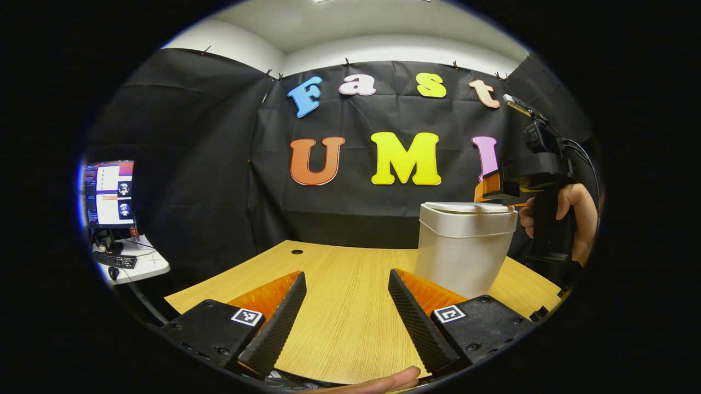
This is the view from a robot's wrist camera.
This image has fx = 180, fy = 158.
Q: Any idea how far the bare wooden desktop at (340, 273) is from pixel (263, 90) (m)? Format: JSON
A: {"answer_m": 1.275}
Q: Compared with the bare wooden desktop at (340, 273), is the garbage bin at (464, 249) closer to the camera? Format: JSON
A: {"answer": true}
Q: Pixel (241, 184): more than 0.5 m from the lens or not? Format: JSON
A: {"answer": true}
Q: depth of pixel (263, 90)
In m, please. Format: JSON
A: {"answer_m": 0.838}
